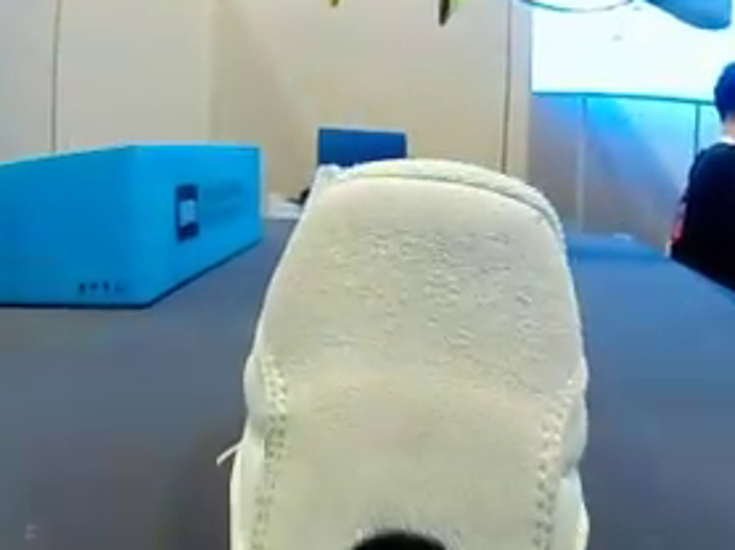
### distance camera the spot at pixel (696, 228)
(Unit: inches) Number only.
49

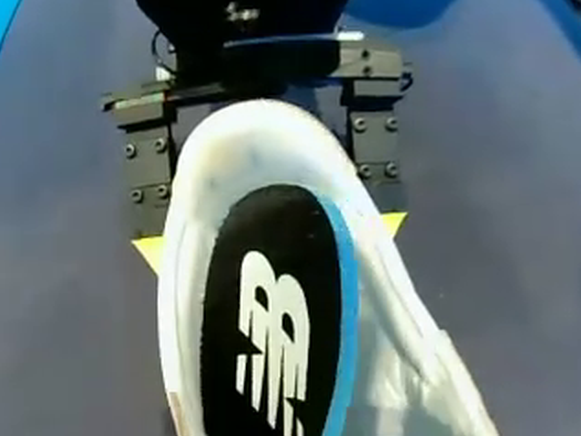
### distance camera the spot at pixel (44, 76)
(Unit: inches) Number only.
11

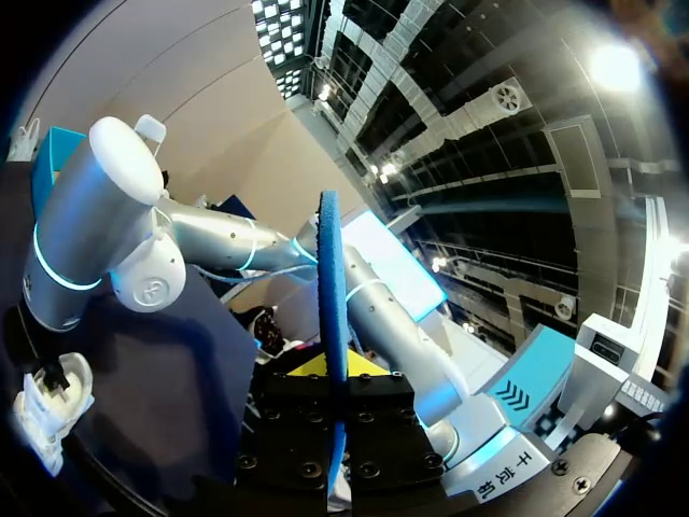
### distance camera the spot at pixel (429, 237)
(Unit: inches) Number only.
359

